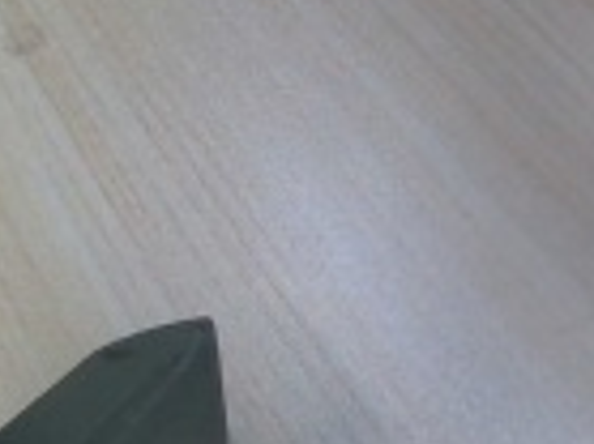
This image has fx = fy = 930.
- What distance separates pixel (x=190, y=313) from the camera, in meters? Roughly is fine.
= 0.12
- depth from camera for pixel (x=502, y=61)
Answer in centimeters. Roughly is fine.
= 13
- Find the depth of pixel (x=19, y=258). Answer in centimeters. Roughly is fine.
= 13
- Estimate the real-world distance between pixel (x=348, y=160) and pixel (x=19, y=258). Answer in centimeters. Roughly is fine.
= 4
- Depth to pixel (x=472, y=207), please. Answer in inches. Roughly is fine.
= 5
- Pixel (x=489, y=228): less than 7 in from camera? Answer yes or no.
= yes
